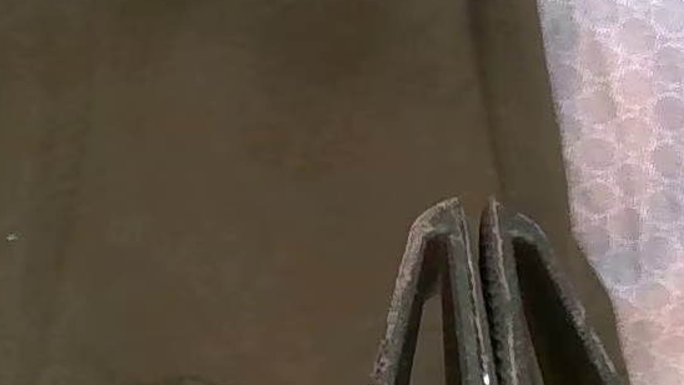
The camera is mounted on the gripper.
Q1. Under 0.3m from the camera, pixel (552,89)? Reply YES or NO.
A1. YES

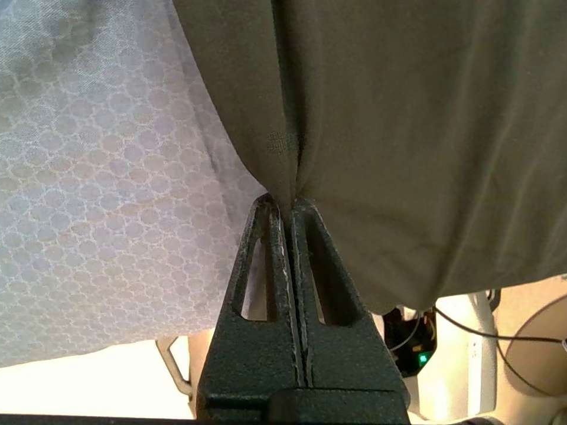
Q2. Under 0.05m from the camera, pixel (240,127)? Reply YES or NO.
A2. NO

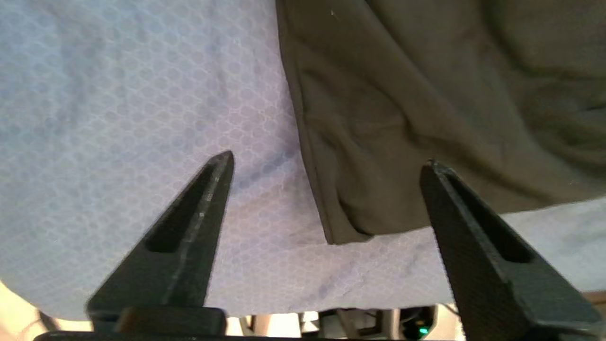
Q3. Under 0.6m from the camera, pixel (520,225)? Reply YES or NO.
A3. YES

